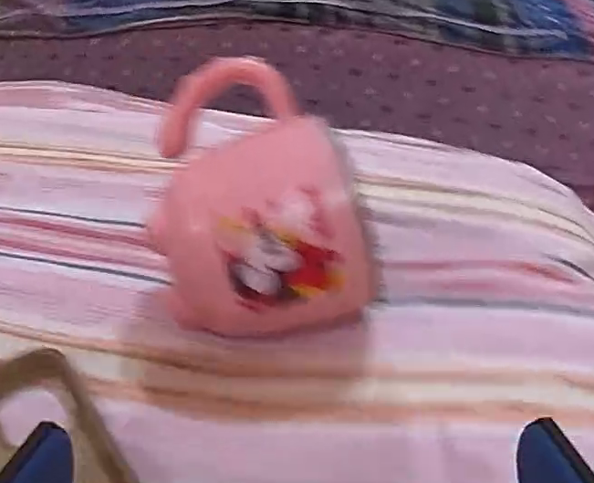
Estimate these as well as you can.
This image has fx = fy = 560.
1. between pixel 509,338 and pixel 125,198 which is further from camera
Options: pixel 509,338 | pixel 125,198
pixel 125,198
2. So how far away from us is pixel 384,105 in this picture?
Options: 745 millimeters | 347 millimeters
745 millimeters
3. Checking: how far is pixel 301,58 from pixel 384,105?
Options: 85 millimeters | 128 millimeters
128 millimeters
